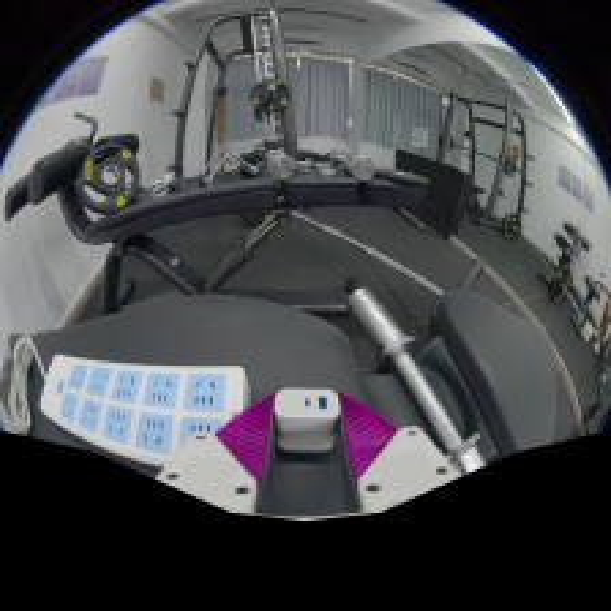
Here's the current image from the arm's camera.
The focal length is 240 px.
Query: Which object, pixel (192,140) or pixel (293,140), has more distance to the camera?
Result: Pixel (192,140).
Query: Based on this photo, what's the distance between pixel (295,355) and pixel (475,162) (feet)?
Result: They're about 17.9 ft apart.
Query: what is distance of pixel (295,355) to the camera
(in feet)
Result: It's roughly 0.8 ft from the lens.
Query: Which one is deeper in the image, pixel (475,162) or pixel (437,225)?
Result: It would be pixel (475,162).
